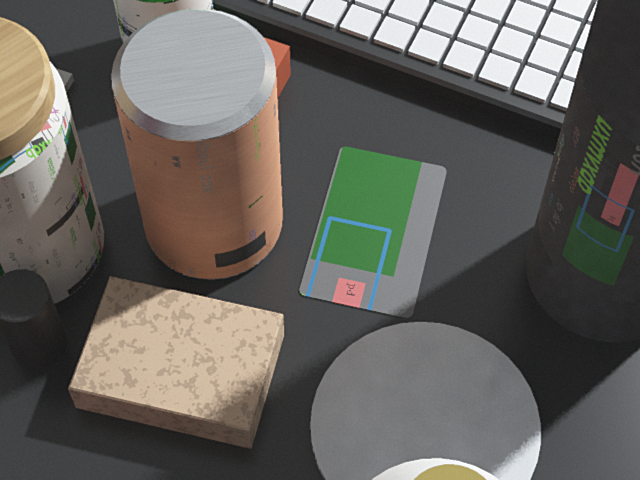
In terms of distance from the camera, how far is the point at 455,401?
0.576 metres

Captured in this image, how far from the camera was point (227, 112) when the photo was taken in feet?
1.672

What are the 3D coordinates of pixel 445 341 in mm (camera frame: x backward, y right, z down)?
(-591, 57, 46)

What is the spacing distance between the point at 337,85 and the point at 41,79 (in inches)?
7.98

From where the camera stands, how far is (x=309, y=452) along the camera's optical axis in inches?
22.37

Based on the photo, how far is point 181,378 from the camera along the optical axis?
1.842ft

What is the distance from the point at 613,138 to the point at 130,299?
0.747 feet

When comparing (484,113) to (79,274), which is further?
(484,113)

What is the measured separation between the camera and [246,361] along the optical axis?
566 mm

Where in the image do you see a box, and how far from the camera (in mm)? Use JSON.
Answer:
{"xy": [178, 361], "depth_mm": 566}

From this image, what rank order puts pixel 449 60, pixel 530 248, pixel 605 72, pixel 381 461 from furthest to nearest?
pixel 449 60, pixel 530 248, pixel 381 461, pixel 605 72

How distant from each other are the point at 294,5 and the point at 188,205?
16.8cm

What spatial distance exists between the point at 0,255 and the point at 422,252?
7.69 inches

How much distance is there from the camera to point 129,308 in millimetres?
579

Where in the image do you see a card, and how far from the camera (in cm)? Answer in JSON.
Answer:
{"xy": [374, 232], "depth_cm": 62.3}

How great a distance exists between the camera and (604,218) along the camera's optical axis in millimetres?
515

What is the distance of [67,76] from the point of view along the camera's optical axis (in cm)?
66.4

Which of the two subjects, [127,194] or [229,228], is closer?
[229,228]

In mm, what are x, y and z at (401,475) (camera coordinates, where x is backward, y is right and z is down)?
(-437, 27, 79)
